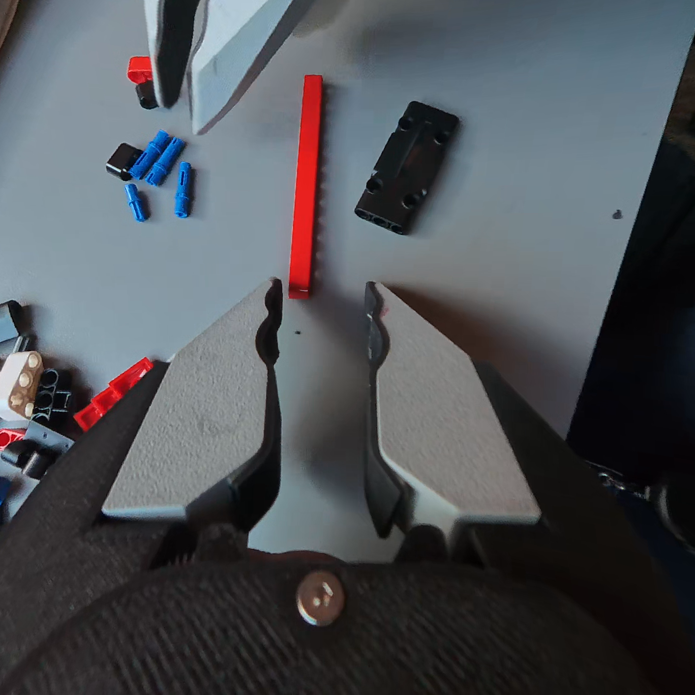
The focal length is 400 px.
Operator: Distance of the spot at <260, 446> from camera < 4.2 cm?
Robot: no
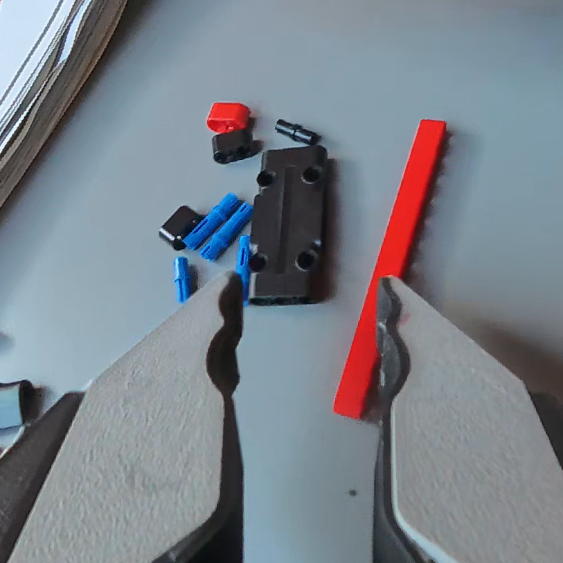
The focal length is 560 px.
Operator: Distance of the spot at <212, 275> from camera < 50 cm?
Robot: yes
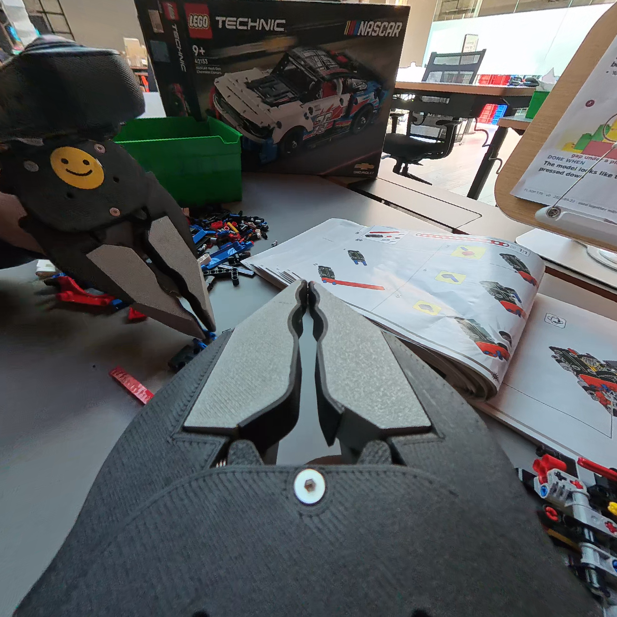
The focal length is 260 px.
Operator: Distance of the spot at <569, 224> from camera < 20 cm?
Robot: no
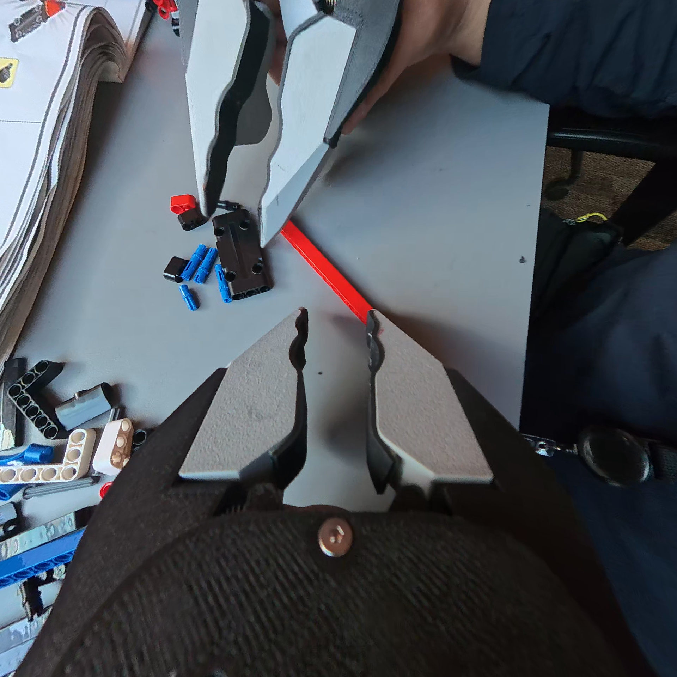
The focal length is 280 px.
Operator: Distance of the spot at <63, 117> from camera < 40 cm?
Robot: yes
